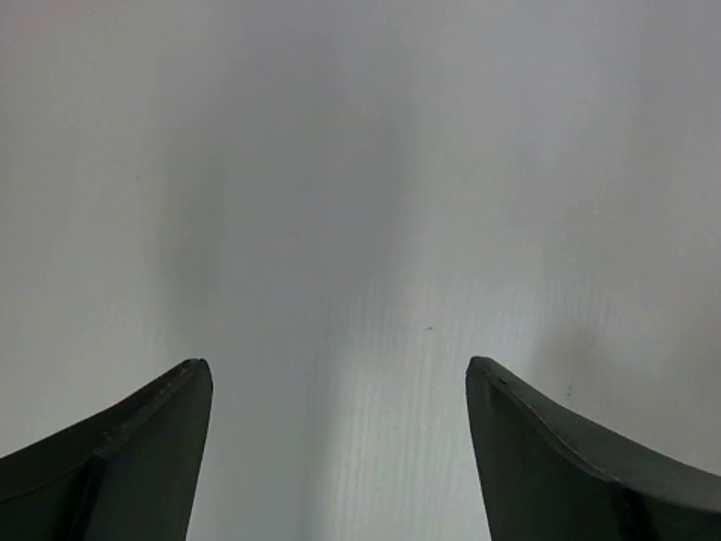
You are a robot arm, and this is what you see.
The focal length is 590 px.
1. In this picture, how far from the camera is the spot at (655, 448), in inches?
13.1 in.
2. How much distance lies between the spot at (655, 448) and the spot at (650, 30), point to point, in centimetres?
22.8 cm.
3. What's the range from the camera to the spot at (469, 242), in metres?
0.320 m.
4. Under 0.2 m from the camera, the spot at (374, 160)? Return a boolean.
False
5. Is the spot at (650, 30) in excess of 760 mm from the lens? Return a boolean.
False
